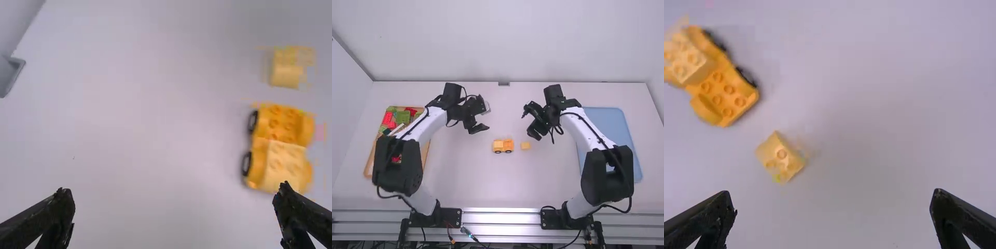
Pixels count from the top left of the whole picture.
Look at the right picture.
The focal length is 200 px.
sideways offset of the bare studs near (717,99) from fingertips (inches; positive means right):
-4.3
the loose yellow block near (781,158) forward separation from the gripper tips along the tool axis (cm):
9.5
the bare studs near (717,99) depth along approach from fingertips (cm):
11.6
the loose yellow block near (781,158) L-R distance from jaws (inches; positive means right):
-1.9
